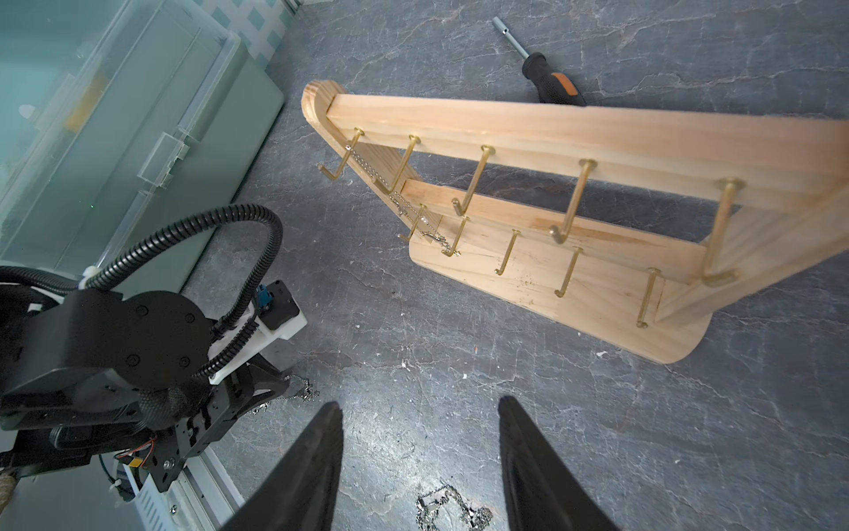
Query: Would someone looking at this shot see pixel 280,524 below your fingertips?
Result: yes
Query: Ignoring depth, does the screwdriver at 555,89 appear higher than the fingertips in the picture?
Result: yes
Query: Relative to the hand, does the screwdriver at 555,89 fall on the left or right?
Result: right
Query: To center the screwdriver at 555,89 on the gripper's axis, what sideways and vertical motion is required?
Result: right by 13.4 cm and up by 9.5 cm
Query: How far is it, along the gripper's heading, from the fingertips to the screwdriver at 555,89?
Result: approx. 27.0 cm
